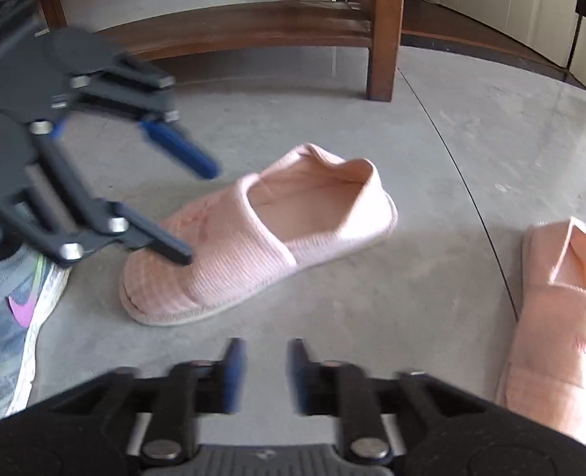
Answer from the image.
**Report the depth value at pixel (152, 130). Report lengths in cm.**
It's about 16.8 cm away.

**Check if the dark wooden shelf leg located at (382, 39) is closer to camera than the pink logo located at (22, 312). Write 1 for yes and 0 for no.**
0

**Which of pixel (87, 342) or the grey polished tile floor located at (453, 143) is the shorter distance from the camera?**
Pixel (87, 342).

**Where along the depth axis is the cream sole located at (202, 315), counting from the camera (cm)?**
Maybe 24.4 cm.

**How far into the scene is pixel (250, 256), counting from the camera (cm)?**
Estimated at 22.0 cm.

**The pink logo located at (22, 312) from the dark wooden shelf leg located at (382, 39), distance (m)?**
About 0.496 m.

